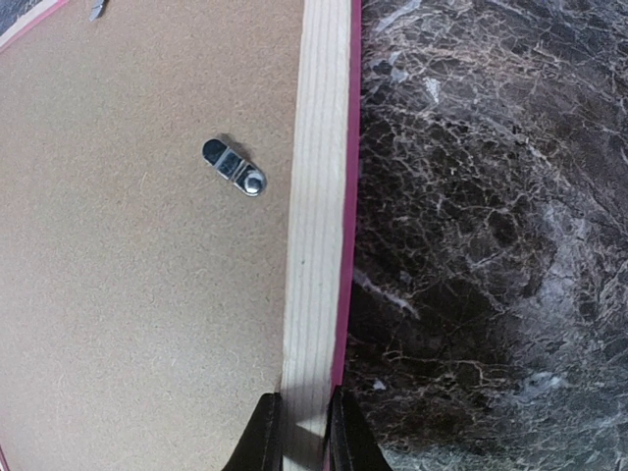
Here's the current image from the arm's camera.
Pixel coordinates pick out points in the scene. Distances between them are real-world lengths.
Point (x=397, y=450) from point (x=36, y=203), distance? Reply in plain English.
They're about 8.0 inches apart.
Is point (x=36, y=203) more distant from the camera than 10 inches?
No.
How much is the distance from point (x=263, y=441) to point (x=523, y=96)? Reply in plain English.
Around 4.7 inches, point to point.
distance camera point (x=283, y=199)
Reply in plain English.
About 4.0 inches from the camera.
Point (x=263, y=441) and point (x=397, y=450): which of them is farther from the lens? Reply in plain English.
Looks like point (x=397, y=450).
